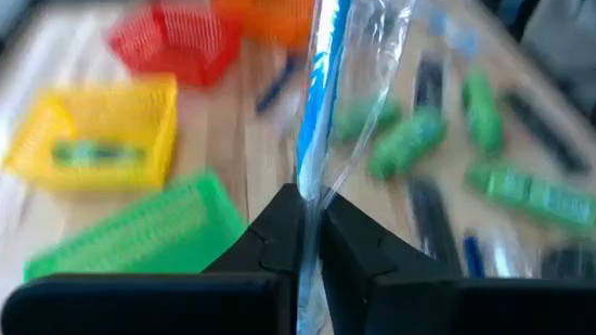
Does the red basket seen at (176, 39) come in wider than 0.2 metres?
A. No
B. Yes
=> A
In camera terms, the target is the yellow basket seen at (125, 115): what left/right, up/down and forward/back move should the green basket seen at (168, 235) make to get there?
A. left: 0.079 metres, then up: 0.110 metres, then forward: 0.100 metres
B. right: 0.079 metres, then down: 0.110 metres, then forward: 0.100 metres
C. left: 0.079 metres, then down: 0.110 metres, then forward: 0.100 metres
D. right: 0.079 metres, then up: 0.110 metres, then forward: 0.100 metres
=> A
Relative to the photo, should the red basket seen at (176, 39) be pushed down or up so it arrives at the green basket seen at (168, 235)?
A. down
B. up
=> A
